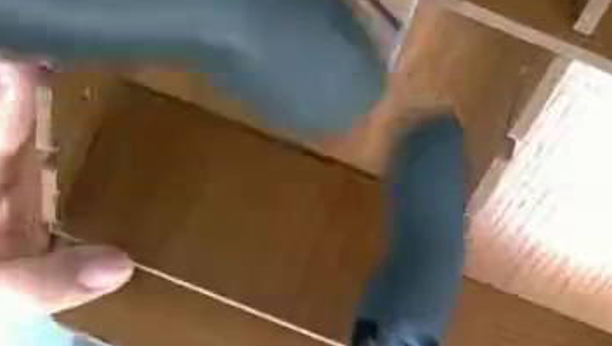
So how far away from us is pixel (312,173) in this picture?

~25.8 cm

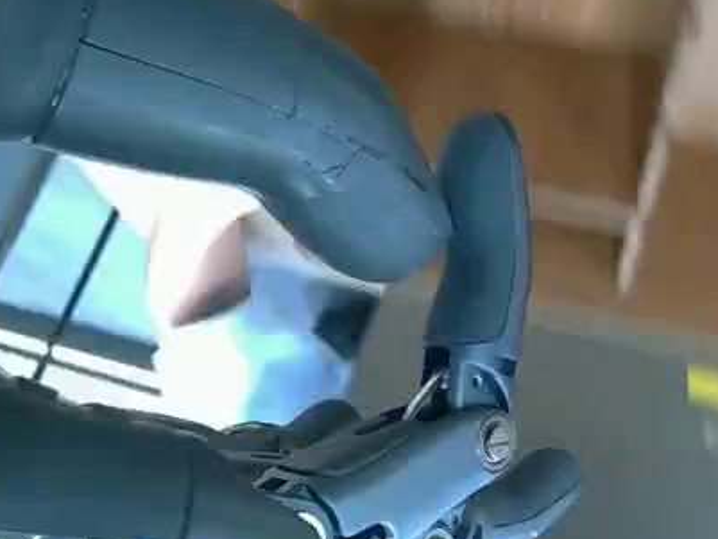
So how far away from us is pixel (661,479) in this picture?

~30.4 cm

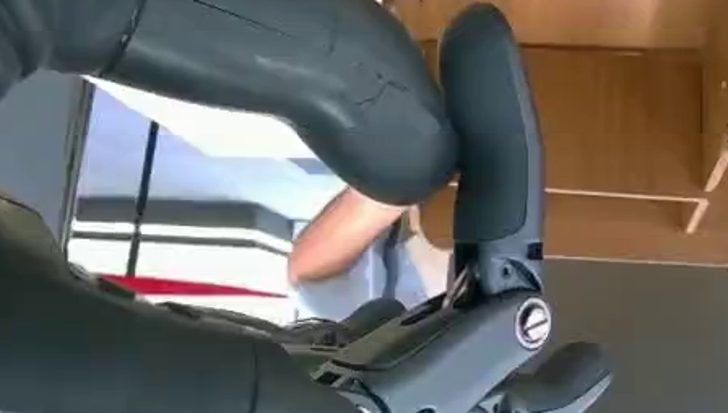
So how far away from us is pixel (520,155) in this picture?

~13.0 cm

